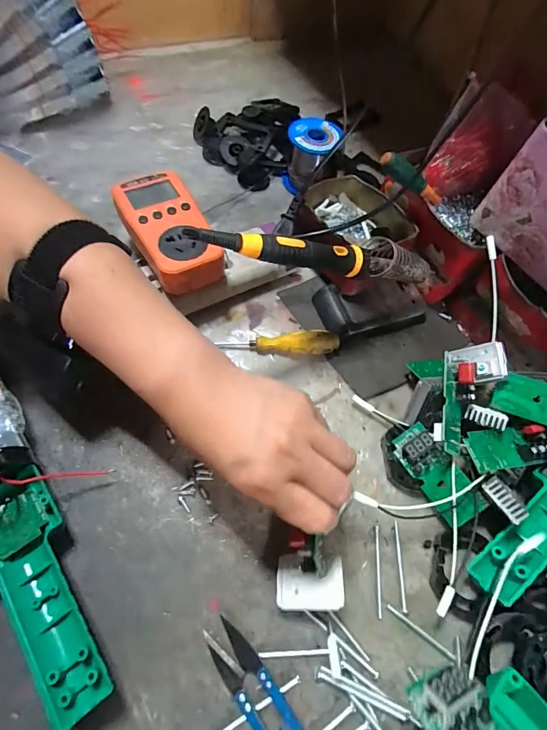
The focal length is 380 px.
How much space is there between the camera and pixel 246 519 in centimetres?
29.8

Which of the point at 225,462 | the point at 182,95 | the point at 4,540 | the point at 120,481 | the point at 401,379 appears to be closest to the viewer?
the point at 225,462

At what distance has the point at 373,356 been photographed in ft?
1.231

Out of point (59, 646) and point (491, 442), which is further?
point (491, 442)

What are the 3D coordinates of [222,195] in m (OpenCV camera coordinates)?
(-0.061, -0.205, 0.462)

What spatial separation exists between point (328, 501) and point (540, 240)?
267 mm

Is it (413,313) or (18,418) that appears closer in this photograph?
(18,418)

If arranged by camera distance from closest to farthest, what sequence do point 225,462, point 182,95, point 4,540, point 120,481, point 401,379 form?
point 225,462 → point 4,540 → point 120,481 → point 401,379 → point 182,95

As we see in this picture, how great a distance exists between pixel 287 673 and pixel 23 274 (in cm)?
30.7

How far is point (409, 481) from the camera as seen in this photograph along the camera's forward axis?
12.48 inches

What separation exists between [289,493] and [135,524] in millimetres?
146

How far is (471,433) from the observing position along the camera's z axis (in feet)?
1.036

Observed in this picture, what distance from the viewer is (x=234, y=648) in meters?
0.257

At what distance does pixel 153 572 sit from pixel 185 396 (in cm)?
14.4

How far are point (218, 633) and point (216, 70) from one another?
70.5 cm

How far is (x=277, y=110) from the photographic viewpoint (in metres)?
0.515

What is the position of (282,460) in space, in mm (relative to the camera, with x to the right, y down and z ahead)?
(5, 52, 206)

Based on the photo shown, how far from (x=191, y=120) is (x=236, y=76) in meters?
0.138

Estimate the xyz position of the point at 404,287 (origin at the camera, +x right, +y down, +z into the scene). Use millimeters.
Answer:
(138, -82, 404)

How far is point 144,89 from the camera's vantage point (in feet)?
1.753

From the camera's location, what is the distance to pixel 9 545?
10.06 inches

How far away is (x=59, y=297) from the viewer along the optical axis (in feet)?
0.760

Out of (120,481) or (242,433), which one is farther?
(120,481)
